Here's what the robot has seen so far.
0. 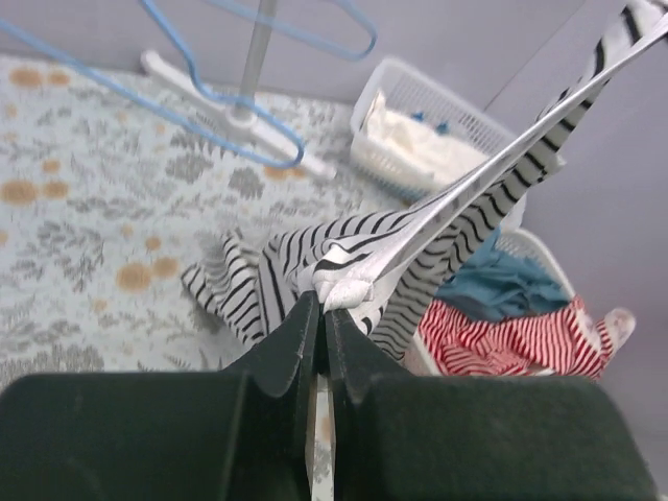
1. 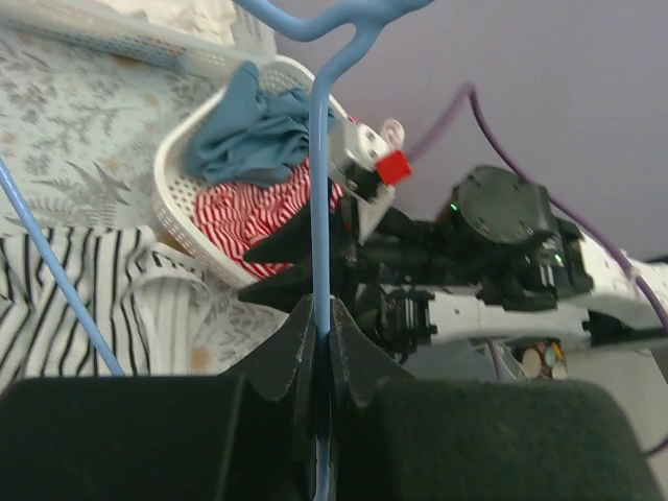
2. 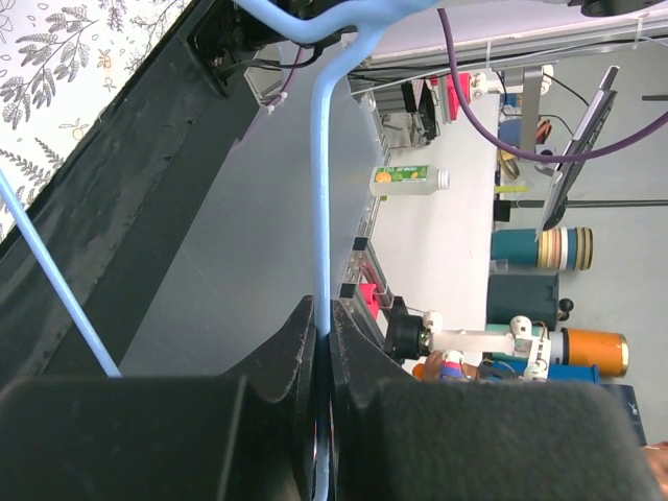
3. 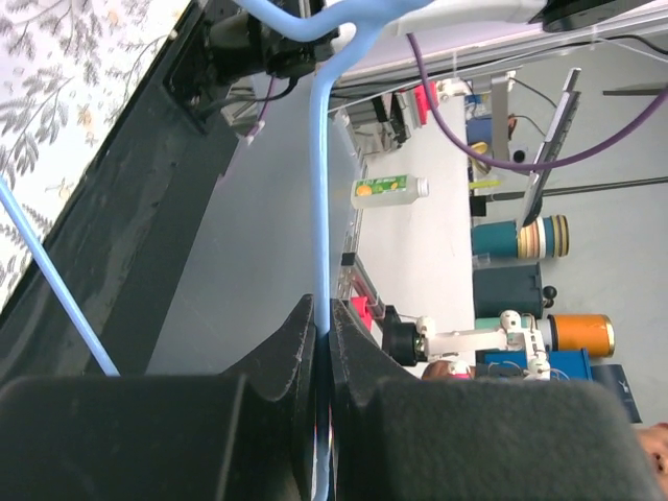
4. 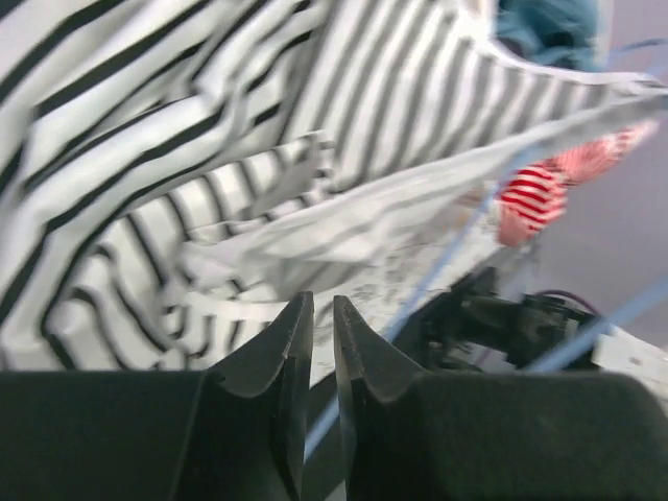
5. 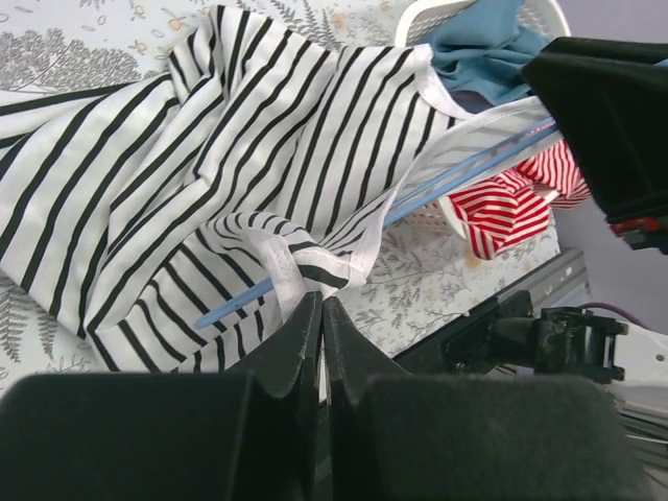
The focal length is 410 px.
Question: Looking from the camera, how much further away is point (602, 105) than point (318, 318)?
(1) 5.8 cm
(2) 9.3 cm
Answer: (1)

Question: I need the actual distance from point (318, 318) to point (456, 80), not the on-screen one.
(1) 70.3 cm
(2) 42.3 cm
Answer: (2)

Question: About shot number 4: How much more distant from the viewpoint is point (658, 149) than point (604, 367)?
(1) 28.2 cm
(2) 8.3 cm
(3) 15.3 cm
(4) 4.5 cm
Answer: (3)

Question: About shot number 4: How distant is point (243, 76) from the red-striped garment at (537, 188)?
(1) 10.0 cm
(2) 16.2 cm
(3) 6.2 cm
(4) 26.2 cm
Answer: (4)

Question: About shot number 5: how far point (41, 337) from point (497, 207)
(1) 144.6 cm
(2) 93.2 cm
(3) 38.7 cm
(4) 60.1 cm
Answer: (3)

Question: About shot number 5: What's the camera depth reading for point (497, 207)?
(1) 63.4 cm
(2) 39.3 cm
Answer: (2)

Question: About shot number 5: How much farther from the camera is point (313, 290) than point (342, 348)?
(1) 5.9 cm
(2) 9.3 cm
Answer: (1)

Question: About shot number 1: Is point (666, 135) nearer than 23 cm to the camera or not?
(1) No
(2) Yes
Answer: (1)

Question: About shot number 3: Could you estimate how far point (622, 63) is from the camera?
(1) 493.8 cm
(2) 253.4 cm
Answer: (2)

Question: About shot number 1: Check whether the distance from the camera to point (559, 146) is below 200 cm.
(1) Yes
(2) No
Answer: (1)

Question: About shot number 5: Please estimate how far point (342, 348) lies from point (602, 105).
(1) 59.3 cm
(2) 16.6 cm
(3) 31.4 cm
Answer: (2)

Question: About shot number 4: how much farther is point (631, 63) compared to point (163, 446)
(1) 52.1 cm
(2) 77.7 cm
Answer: (1)

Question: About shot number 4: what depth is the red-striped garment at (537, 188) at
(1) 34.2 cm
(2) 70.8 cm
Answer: (1)

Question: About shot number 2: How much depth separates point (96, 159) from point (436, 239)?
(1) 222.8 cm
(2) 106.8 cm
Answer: (1)

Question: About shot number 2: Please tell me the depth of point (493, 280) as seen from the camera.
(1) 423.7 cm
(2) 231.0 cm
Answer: (2)

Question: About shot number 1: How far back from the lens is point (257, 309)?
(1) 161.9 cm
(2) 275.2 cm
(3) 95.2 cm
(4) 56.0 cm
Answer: (4)

